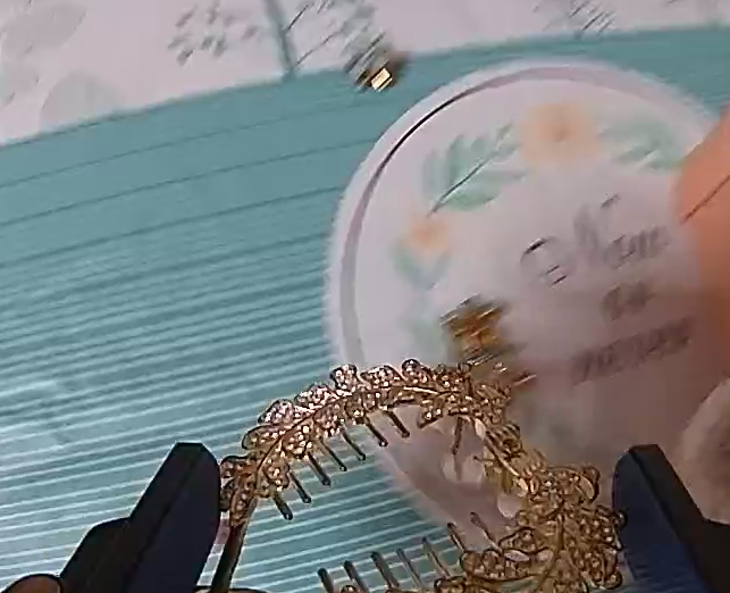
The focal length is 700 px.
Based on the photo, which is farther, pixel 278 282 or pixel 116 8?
pixel 116 8

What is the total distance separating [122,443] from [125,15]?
0.179m

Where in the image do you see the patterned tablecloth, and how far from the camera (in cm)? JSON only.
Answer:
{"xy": [15, 305], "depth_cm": 23.0}

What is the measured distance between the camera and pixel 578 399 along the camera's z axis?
23.2 cm

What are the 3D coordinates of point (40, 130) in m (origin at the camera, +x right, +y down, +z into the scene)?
(-0.131, -0.065, 0.253)

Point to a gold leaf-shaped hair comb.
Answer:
(435, 532)

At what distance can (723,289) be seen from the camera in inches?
9.32

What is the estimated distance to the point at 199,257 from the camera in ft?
0.788

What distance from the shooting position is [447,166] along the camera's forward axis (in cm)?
25.7

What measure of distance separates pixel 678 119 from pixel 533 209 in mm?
86

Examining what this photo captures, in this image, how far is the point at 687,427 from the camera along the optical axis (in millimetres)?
230

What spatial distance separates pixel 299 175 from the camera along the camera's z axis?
0.253m

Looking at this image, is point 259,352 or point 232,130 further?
point 232,130

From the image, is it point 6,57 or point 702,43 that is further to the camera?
point 702,43

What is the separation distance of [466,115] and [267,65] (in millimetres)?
82

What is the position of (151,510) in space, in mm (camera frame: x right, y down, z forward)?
(-31, 31, 96)

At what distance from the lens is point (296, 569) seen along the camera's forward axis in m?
0.209

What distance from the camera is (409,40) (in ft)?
0.905

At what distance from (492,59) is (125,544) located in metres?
0.245
